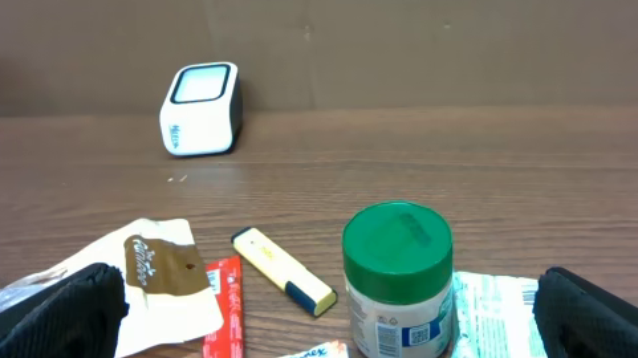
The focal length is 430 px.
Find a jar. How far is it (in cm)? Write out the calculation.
Pixel: (395, 238)
Edges: (346, 285), (450, 285)
Size in pixels = 450 - 346 = 104 px
True size ≈ 5.8 cm
Distance from the camera = focal length × true size / size in pixels = 430 × 5.8 / 104 = 24.0 cm
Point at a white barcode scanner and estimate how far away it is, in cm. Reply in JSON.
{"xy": [200, 109], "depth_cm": 53.2}
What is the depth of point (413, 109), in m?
0.619
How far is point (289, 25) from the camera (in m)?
0.610
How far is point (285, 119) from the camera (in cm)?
63.2
